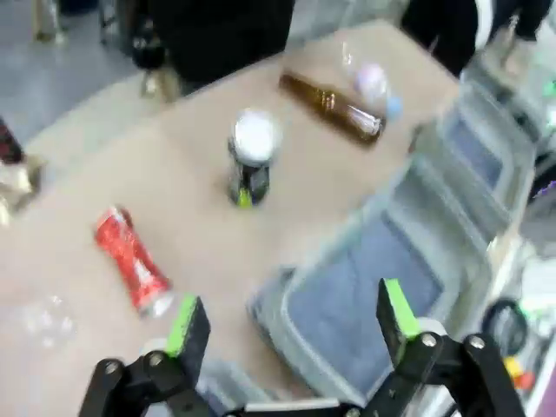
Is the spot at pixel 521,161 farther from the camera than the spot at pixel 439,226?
Yes

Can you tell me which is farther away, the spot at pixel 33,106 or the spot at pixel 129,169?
The spot at pixel 33,106

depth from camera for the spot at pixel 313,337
~367 mm

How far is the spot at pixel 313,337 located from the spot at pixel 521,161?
~621 mm

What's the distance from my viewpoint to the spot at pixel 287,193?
~449 mm

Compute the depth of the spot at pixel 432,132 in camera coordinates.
~468 mm

